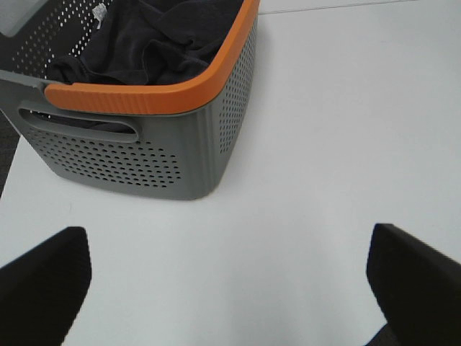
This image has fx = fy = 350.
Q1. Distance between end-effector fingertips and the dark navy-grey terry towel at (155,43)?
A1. 0.398 m

